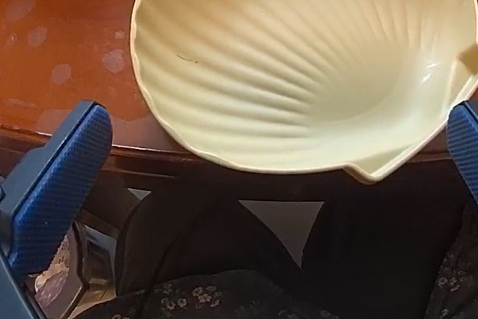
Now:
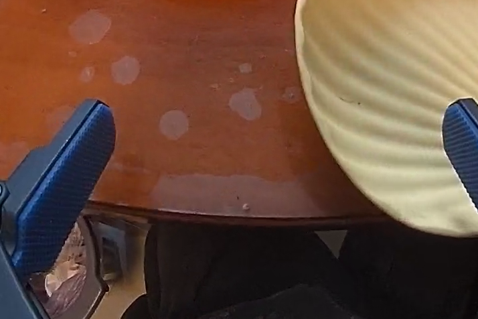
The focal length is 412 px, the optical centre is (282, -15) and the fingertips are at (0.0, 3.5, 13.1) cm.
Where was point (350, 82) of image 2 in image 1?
[189, 45]
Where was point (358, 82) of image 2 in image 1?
[202, 47]
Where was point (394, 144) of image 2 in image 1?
[229, 99]
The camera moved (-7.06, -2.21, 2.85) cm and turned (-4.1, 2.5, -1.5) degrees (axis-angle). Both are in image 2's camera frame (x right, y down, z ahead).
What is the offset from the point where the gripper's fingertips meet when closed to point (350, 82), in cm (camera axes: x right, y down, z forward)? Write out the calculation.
Match in image 1: (189, 45)
Lens distortion: small
Without the rotation = (189, 45) rotated by (4.1, -2.5, 1.5) degrees = (170, 13)
Disparity in x = 170 - 350 = -180 px
Pixels from centre = 170 - 282 = -112 px
Depth = (focal length · move right - pixels from centre · move ahead) / disparity = (412 · (-7.06) - (-112) · 2.85) / (-180) = (-2908.72 - (-319.2)) / (-180) = -2589.52 / (-180) = 14.4 cm
Right of the camera = (x - centre x) · depth / focal length = (350 - 282) · 14.4 / 412 = 2.4 cm
Down from the camera = (y - centre y) · depth / focal length = (82 - (-15)) · 14.4 / 412 = 3.4 cm
Offset = (right, down, depth) - fingertips = (2.4, 3.4, 14.4) - (0.0, 3.5, 13.1) = (2.4, -0.1, 1.3) cm
Between the fingers? maybe
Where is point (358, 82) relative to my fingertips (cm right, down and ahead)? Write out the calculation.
Match in image 1: (202, 47)
Lens distortion: small
Without the rotation = (202, 47) rotated by (4.1, -2.5, 1.5) degrees = (183, 15)
Disparity in x = 183 - 358 = -175 px
Pixels from centre = 183 - 282 = -99 px
Depth = (focal length · move right - pixels from centre · move ahead) / disparity = (412 · (-7.06) - (-99) · 2.85) / (-175) = (-2908.72 - (-282.15)) / (-175) = -2626.57 / (-175) = 15.0 cm
Right of the camera = (x - centre x) · depth / focal length = (358 - 282) · 15.0 / 412 = 2.8 cm
Down from the camera = (y - centre y) · depth / focal length = (82 - (-15)) · 15.0 / 412 = 3.5 cm
Offset = (right, down, depth) - fingertips = (2.8, 3.5, 15.0) - (0.0, 3.5, 13.1) = (2.8, 0.0, 1.9) cm
Between the fingers? no
